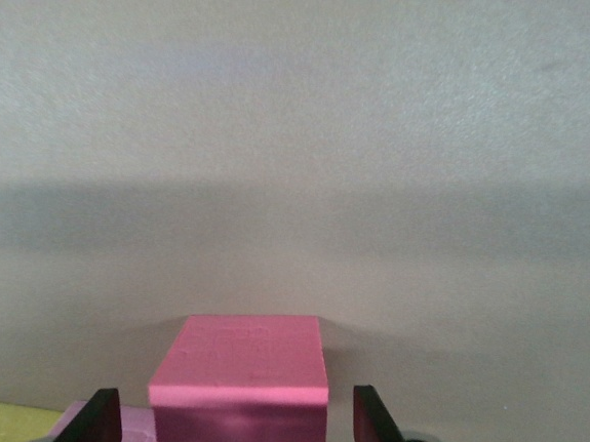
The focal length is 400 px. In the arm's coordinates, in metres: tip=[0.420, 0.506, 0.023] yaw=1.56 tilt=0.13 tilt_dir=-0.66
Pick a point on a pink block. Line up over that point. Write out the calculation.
Pink block: pixel (239, 384)
Where the gripper would land: (237, 392)
Error right in the picture ≈ 0.006 m
Error up in the picture ≈ 0.025 m
Picture right, in the arm's axes = (cos(yaw), sin(yaw)) = (cos(1.56), sin(1.56)) = (0.011, 1.000)
Picture up, in the arm's axes = (-sin(yaw), cos(yaw)) = (-1.000, 0.011)
Move = error right · picture right + error up · picture up = 0.006 · (0.011, 1.000) + 0.025 · (-1.000, 0.011) = (-0.025, 0.006) m
Target = tip + move = (0.420, 0.506) + (-0.025, 0.006) = (0.395, 0.512) m
Length of the move = √((-0.025)² + 0.006²) = 0.026 m
Already lined up (within 0.02 m)? 0.026 ≥ 0.02, so no
